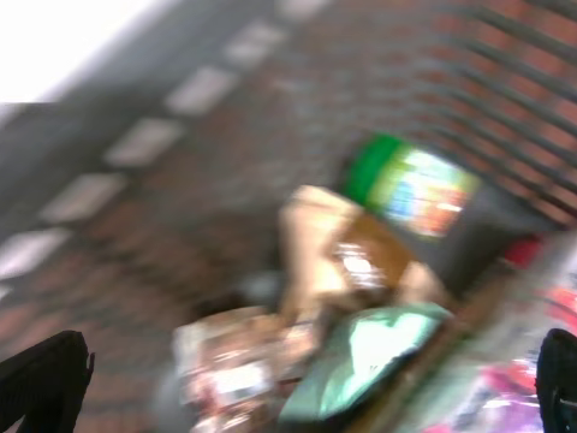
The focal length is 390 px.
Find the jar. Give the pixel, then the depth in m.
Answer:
(418, 194), 0.335 m

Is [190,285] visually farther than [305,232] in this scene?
No

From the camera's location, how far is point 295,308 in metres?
0.29

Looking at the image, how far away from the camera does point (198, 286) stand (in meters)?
0.27

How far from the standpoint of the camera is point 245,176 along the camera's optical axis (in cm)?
24.8

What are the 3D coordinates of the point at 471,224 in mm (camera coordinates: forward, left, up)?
(357, -165, -7)

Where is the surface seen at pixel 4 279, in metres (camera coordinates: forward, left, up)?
(0.172, 0.129, -0.029)

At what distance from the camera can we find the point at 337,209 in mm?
301

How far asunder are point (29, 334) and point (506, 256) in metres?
0.36

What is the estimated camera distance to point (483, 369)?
241 mm

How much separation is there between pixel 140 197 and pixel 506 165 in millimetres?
287

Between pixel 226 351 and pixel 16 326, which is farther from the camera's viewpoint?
pixel 226 351

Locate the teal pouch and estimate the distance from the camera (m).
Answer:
[370,350], 0.266 m

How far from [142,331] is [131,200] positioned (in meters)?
0.10

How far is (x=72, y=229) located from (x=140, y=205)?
0.04 m

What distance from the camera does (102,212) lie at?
7.50 inches

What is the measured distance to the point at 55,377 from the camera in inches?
3.21

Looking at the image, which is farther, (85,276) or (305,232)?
(305,232)

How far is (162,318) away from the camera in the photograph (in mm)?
263
